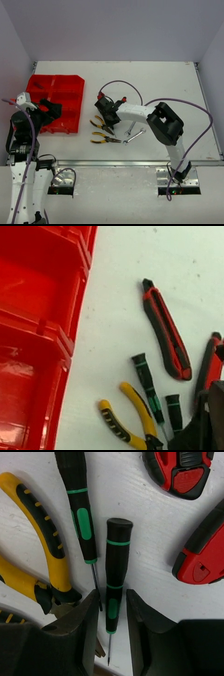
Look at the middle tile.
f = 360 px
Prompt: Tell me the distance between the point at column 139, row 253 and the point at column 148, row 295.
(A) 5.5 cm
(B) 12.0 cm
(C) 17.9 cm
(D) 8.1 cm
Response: (D) 8.1 cm

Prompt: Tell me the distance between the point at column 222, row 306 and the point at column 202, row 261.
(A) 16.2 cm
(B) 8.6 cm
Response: (B) 8.6 cm

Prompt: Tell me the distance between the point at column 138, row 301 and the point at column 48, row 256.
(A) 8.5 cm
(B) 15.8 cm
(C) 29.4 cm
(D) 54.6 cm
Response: (B) 15.8 cm

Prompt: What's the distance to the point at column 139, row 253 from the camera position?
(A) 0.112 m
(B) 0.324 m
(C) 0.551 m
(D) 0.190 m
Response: (C) 0.551 m

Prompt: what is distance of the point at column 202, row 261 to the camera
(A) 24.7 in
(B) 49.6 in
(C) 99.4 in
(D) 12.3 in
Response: (A) 24.7 in

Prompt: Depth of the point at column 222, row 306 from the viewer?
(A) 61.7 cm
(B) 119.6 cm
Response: (A) 61.7 cm

